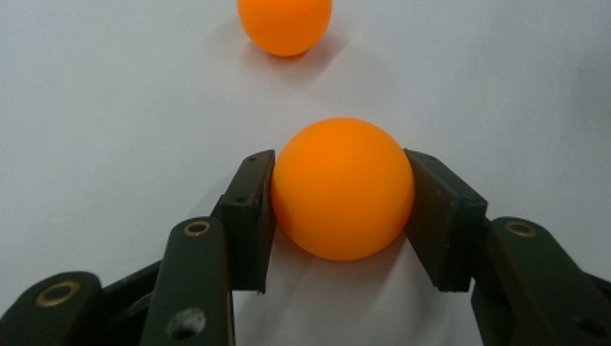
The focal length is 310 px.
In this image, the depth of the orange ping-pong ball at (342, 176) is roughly 3 in.
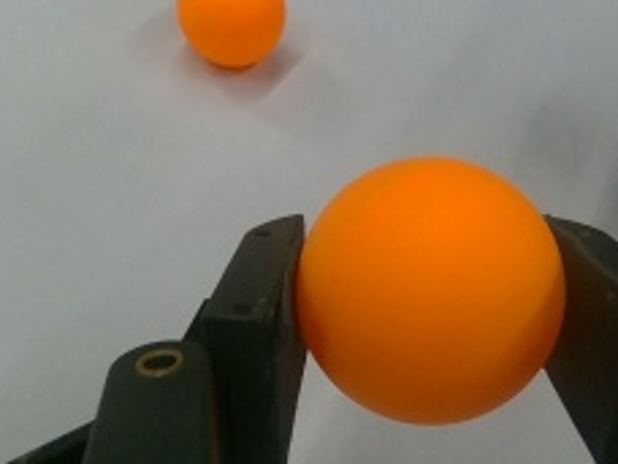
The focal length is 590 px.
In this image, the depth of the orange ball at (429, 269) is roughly 3 in.
